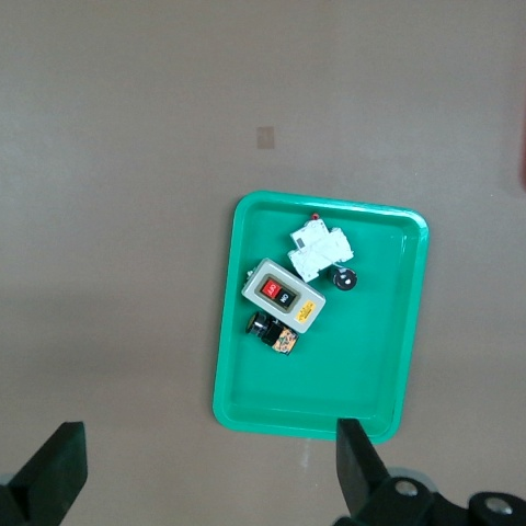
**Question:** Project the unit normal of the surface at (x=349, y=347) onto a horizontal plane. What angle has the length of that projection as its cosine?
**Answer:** 89°

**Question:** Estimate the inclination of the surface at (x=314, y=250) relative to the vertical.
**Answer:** 86°

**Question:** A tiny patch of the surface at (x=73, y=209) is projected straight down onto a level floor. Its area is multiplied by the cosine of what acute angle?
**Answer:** 0°

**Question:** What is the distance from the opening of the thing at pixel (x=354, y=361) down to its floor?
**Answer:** 2.7 cm

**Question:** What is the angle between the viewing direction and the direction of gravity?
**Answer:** 7°

